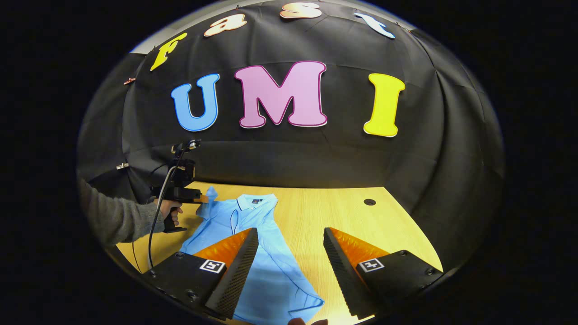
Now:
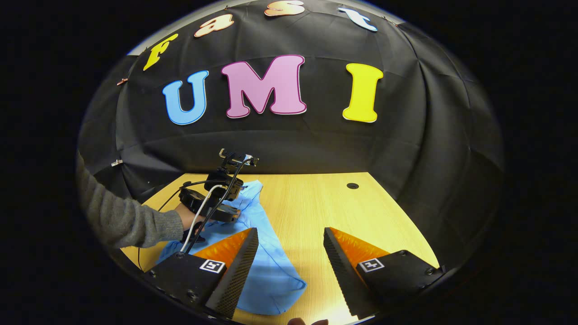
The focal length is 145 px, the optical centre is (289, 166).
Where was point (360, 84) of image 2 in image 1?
[382, 96]
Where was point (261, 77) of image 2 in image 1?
[279, 84]
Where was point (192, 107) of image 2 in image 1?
[202, 113]
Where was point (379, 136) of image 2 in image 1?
[398, 151]
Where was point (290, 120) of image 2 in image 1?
[308, 132]
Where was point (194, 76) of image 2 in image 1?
[204, 80]
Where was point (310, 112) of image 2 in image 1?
[330, 124]
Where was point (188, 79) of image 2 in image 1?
[198, 83]
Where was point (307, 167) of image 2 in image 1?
[324, 181]
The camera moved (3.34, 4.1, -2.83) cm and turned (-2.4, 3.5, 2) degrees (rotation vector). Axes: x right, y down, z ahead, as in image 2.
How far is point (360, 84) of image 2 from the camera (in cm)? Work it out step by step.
Same point in image 1: (382, 96)
Lens distortion: too large to triangulate
Depth ≈ 45.5 cm
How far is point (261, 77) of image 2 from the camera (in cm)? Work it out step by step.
Same point in image 1: (279, 84)
Lens distortion: too large to triangulate
Depth ≈ 46.6 cm
